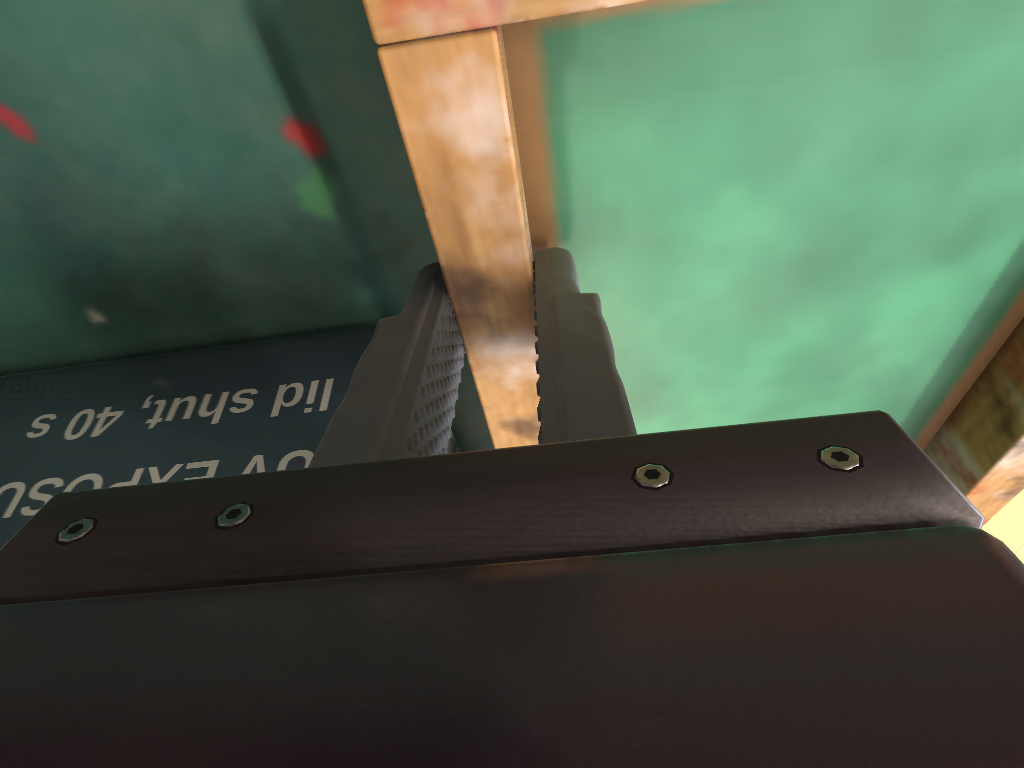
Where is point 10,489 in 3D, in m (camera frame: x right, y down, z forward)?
(-0.180, 0.038, 0.217)

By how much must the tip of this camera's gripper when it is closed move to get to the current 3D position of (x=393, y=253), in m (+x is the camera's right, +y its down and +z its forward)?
(-0.039, -0.019, 0.032)

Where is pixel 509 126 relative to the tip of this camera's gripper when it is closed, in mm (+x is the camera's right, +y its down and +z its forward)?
(3, -25, -61)

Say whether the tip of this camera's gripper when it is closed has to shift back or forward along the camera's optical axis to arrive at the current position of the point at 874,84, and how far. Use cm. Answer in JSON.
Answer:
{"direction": "back", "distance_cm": 3.5}

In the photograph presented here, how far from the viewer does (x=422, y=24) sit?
4.20 inches

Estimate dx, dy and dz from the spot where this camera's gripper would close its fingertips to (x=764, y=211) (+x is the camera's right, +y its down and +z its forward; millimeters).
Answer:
(78, -23, -7)

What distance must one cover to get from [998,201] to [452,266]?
0.533 feet

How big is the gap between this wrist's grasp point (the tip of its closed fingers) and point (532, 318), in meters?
0.023

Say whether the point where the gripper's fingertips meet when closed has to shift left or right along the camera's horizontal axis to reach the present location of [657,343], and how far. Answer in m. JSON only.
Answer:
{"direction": "right", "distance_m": 0.057}

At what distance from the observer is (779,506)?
2.46 inches

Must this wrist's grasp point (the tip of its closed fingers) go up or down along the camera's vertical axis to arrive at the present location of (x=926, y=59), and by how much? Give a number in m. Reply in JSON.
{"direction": "up", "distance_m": 0.050}

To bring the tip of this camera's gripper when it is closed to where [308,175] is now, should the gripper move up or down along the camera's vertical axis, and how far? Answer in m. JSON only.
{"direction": "up", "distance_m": 0.038}

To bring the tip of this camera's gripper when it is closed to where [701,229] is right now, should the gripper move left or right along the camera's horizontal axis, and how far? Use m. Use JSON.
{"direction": "right", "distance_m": 0.061}

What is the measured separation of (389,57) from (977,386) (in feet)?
0.848

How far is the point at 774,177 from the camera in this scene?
16.8cm

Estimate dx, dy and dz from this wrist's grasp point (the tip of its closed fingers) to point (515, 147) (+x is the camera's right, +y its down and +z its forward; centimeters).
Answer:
(0.5, -2.6, -4.7)

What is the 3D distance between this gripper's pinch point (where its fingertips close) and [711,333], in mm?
84

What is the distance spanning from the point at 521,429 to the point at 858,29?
0.464 ft

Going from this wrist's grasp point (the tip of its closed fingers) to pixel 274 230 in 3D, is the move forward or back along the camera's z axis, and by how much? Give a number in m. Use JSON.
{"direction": "forward", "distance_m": 0.024}

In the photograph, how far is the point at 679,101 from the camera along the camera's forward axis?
0.150 metres
